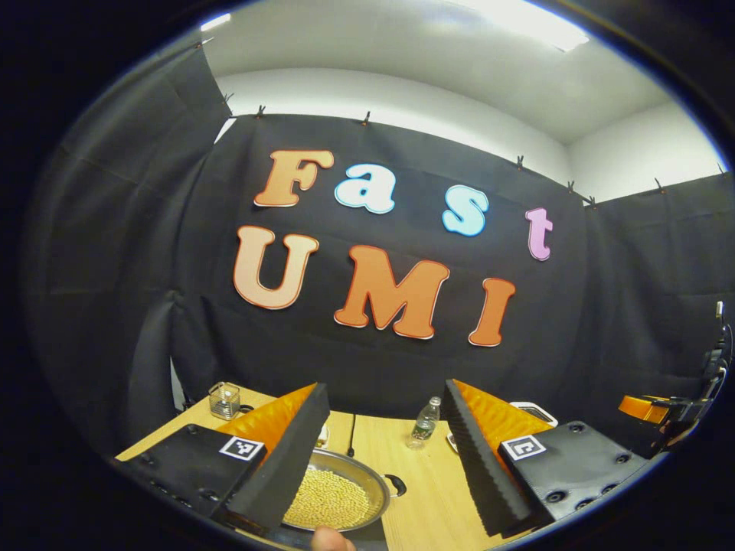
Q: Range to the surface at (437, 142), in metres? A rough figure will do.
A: around 0.81 m
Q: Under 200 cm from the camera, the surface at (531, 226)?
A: yes
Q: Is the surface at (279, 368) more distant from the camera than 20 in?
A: yes
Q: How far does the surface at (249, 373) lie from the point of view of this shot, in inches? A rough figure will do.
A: around 29 in
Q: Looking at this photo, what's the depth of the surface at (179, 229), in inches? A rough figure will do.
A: around 26 in
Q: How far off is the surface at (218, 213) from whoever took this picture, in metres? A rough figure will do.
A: around 0.74 m
